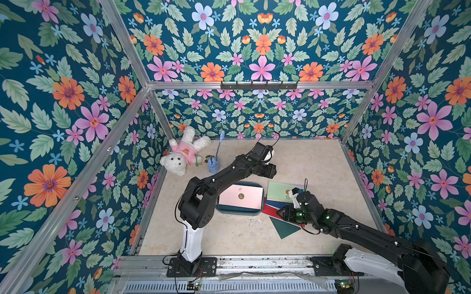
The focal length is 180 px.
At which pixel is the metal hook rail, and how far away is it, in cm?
(236, 87), 93.3 cm
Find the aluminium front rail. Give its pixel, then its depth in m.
(133, 275), 0.771 m
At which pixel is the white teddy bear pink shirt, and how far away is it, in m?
(182, 154), 1.032 m
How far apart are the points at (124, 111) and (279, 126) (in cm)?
84.7
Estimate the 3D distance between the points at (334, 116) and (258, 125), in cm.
47.8
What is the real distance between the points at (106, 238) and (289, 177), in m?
0.893
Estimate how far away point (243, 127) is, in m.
1.193
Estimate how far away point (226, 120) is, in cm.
114.9
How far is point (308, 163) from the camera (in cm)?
109.6
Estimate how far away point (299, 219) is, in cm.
70.9
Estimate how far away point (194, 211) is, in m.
0.517
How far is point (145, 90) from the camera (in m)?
0.919
